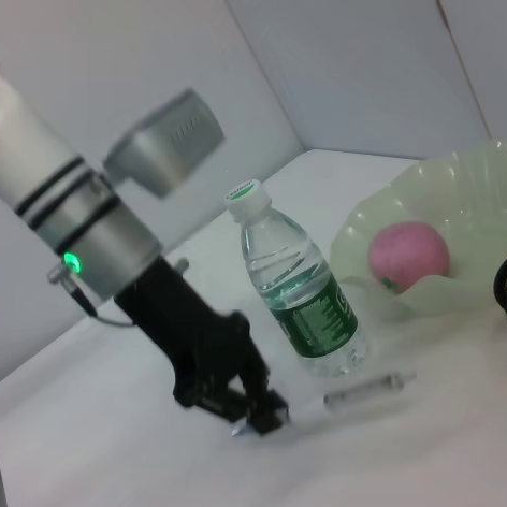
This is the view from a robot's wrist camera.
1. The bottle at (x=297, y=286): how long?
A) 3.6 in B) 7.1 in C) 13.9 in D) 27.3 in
B
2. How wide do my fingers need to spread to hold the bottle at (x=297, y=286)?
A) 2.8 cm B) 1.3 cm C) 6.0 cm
C
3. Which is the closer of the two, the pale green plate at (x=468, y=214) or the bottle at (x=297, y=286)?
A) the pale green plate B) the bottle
B
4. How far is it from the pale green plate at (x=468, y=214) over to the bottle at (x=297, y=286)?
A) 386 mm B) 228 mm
B
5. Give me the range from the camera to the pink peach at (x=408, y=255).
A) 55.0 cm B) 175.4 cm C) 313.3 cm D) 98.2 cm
A
